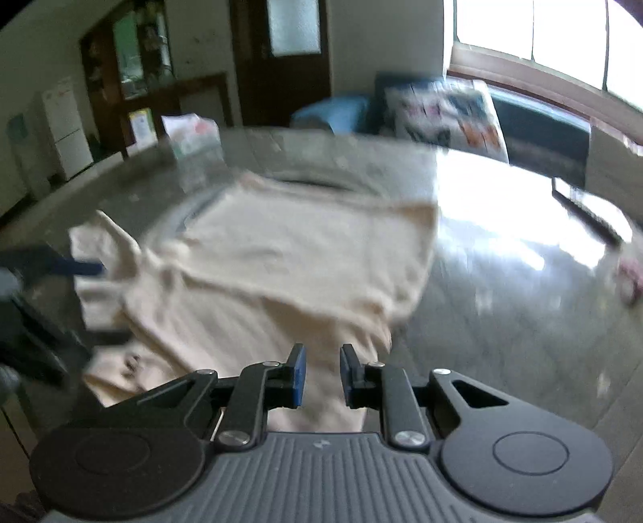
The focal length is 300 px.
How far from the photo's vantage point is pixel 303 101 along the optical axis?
2.090 m

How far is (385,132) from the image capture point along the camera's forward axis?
1.437m

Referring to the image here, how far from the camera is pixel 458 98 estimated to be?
1247 mm

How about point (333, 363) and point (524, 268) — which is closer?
point (333, 363)

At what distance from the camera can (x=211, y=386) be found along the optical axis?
0.270 feet

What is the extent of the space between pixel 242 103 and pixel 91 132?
305.6 cm

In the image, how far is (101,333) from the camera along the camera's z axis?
231mm

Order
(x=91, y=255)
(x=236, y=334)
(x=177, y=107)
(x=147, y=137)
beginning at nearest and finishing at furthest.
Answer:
1. (x=236, y=334)
2. (x=91, y=255)
3. (x=177, y=107)
4. (x=147, y=137)

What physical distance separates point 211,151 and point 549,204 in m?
0.655

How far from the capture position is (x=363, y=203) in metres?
0.360

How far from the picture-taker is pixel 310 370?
19.9 cm

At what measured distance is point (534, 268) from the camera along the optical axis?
267 mm

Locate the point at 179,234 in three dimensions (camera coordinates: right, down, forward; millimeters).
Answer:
(-172, -54, 335)

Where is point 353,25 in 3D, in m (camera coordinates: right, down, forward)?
(0.212, -1.656, 1.435)

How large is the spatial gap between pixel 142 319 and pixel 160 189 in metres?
0.319

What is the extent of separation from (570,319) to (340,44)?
2112mm

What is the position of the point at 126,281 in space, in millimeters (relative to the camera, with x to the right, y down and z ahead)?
(-210, 2, 276)

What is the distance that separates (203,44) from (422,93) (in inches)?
77.39

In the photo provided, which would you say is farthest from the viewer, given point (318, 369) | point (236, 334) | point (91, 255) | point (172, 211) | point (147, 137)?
point (147, 137)

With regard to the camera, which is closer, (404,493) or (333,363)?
(404,493)

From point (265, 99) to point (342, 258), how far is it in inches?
99.57

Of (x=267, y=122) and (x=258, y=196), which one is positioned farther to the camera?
(x=267, y=122)

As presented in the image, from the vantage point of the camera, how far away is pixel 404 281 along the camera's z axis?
255mm
